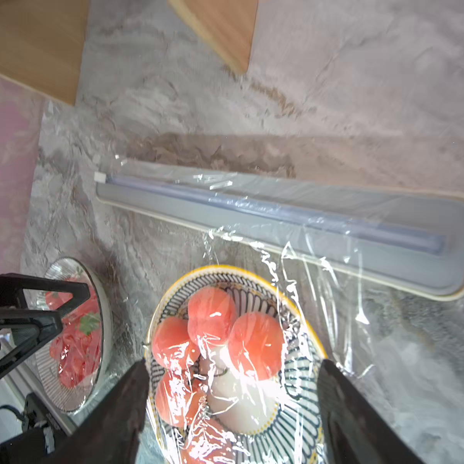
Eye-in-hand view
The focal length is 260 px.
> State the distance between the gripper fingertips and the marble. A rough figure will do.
about 23 centimetres
